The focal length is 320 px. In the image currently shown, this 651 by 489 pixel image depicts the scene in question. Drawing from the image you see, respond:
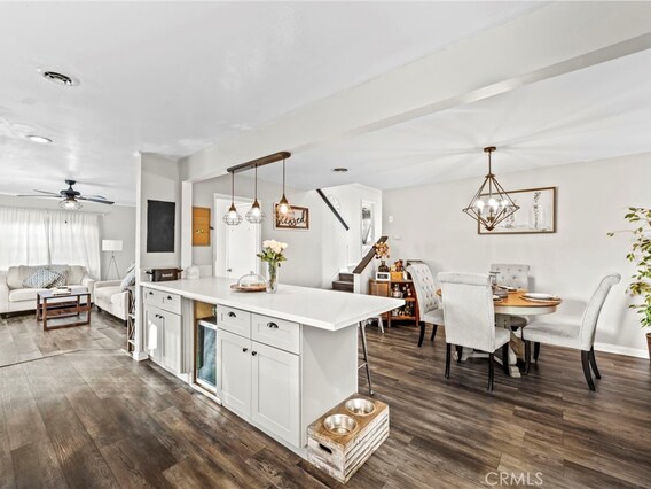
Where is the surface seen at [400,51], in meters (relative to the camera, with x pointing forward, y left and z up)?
(1.81, -0.42, 1.10)

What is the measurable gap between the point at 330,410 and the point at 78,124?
3218mm

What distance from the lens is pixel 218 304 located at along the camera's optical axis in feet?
8.03

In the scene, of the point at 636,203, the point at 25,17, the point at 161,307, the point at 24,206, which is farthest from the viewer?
the point at 24,206

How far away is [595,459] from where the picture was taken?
1987mm

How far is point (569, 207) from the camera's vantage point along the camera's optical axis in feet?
14.2

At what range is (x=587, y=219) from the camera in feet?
13.8

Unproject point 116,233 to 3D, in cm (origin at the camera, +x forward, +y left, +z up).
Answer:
(774, 528, 27)

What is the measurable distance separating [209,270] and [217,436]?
2372mm

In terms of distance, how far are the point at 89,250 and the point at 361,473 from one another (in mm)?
7931

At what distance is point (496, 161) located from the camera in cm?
412

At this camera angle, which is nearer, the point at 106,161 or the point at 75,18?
the point at 75,18

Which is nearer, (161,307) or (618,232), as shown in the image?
(161,307)

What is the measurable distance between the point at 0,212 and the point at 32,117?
5.22 meters

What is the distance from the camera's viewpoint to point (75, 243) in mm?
6954

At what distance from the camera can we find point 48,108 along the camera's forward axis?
2426 millimetres

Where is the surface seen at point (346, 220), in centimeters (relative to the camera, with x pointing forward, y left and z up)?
(707, -45, 52)

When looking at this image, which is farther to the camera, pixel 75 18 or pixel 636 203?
pixel 636 203

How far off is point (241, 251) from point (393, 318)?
2.65 m

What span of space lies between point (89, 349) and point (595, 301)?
5519 mm

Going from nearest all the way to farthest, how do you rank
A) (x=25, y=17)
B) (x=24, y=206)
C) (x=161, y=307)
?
(x=25, y=17) → (x=161, y=307) → (x=24, y=206)

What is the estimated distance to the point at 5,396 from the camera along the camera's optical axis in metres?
2.63

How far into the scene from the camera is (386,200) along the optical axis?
6.05m
